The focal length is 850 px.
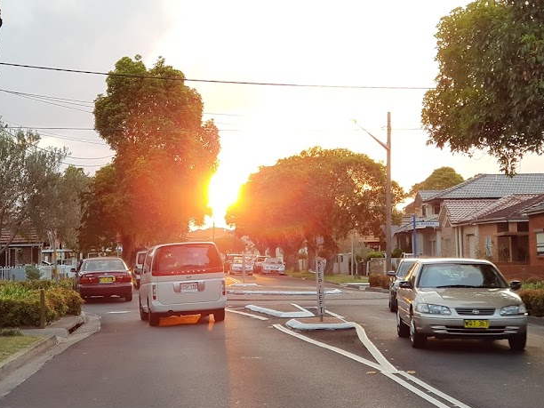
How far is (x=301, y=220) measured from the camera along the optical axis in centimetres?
6952

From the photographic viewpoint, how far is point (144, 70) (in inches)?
1968

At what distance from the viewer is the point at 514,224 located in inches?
1811

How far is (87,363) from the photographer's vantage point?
13.2m

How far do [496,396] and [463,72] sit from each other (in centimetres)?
1370

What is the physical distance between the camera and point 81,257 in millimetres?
65964

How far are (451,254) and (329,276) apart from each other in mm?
17556

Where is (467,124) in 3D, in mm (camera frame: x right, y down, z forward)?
(4519, -1834, 19775)

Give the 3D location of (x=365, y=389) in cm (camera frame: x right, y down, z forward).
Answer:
(110, 219, 1008)

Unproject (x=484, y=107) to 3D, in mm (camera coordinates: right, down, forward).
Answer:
(4533, -2073, 18256)

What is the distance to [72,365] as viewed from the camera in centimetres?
1298

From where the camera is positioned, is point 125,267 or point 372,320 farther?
point 125,267

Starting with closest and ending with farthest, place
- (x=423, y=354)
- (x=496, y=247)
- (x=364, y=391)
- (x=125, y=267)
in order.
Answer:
(x=364, y=391) → (x=423, y=354) → (x=125, y=267) → (x=496, y=247)

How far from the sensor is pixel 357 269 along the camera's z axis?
234ft

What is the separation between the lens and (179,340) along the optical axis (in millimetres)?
16347

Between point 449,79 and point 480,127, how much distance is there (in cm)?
440

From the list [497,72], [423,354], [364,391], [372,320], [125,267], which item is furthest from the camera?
[125,267]

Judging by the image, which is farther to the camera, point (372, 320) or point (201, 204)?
point (201, 204)

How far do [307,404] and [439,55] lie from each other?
1587 cm

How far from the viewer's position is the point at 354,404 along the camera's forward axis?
29.9 feet

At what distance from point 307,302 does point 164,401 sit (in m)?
20.3

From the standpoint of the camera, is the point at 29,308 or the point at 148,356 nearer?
the point at 148,356

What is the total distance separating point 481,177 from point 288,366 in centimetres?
5315
